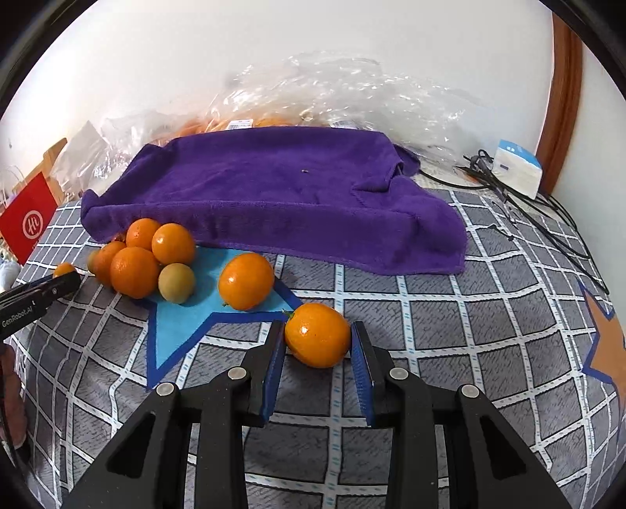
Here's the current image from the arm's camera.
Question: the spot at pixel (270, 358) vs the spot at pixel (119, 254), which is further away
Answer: spot at pixel (119, 254)

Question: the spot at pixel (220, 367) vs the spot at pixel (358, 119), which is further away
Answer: spot at pixel (358, 119)

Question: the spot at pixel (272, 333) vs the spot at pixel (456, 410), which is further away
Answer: spot at pixel (272, 333)

